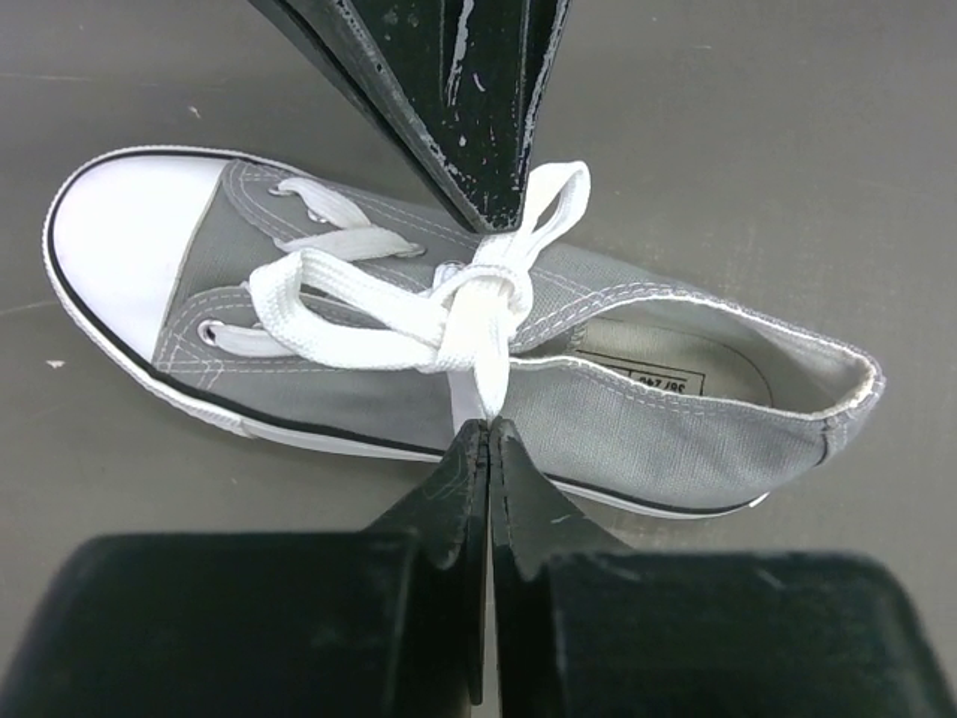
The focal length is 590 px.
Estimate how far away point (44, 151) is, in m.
0.23
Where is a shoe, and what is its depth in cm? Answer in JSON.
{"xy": [301, 310], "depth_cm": 12.4}
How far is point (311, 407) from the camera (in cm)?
18.5
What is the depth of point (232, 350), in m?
0.18
